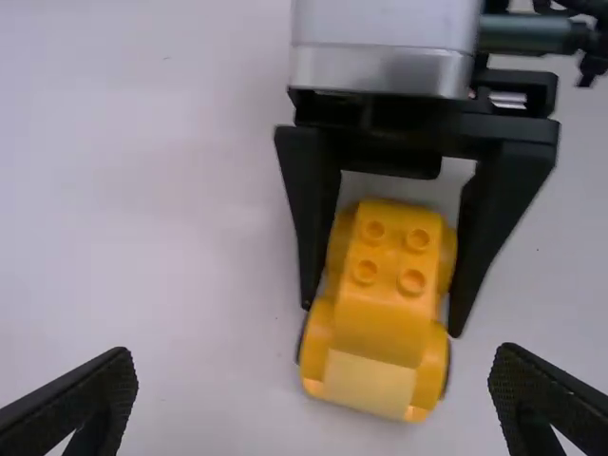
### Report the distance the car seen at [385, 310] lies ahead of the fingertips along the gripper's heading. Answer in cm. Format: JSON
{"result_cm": 4.1}

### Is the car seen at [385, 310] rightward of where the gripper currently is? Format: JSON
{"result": true}

